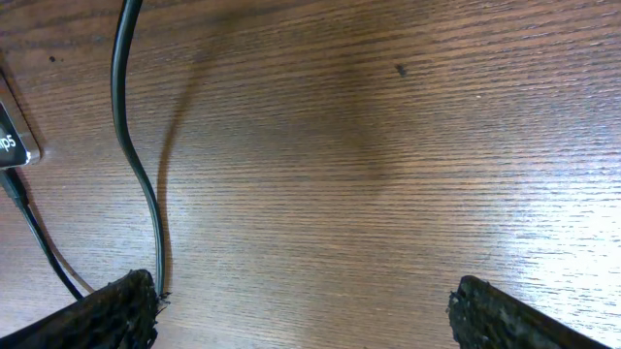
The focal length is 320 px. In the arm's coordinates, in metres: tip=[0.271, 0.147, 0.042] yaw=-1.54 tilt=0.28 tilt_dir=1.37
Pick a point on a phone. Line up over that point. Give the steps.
Phone: pixel (20, 153)
Spot straight below the gripper: (340, 209)
Error right in the picture ≈ -0.188 m
Error up in the picture ≈ 0.013 m
Picture right, in the arm's axes = (cos(yaw), sin(yaw)) = (cos(-1.54), sin(-1.54)) = (0.031, -1.000)
Picture up, in the arm's axes = (-sin(yaw), cos(yaw)) = (1.000, 0.031)
Move = error right * picture right + error up * picture up = -0.188 * (0.031, -1.000) + 0.013 * (1.000, 0.031) = (0.007, 0.188) m
New position = tip + move = (0.271, 0.147) + (0.007, 0.188) = (0.278, 0.335) m
Distance to move = sqrt(0.007^2 + 0.188^2) = 0.188 m
Lined up before moving (within 0.02 m)? 0.188 >= 0.02, so no
